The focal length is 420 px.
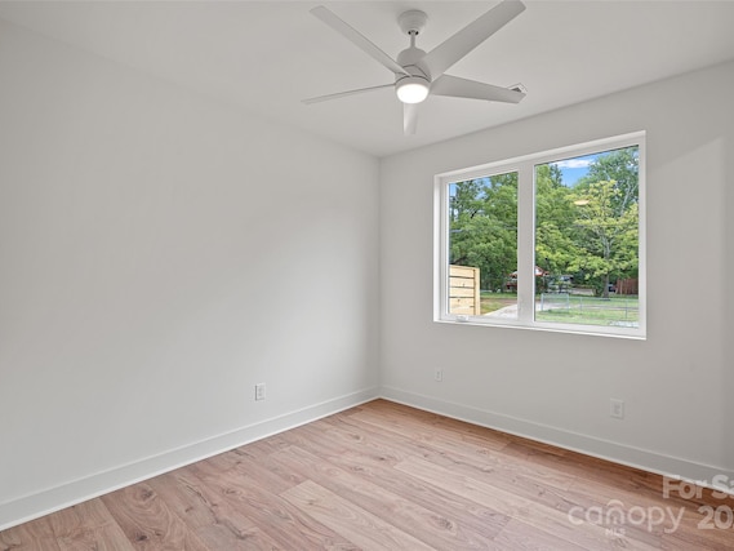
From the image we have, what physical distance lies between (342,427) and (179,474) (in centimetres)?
121

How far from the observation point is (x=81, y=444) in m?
2.37

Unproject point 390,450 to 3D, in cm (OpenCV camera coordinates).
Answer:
(17, 124, 294)

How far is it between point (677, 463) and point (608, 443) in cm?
39

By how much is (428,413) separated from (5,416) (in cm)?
287

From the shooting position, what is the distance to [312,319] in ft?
11.8

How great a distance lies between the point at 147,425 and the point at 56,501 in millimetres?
532

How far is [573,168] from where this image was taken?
3.07 metres

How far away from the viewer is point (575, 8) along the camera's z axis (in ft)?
6.26

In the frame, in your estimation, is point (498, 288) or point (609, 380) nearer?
point (609, 380)

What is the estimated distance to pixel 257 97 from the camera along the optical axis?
2889 mm

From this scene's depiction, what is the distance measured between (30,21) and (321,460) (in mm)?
2922

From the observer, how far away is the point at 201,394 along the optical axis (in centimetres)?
288

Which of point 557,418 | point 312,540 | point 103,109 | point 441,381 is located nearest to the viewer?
point 312,540

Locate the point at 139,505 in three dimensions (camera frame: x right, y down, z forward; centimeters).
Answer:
(-123, 124, 231)

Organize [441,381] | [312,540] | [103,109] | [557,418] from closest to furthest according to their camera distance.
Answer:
[312,540] < [103,109] < [557,418] < [441,381]

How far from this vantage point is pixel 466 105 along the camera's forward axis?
2937mm

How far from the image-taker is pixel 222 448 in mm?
2972

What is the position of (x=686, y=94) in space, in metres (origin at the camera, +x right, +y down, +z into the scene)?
(1.94, -1.09, 2.45)

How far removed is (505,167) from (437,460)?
2332 millimetres

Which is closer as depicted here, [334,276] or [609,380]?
[609,380]

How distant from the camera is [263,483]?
253cm

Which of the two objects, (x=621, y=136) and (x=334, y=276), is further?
(x=334, y=276)
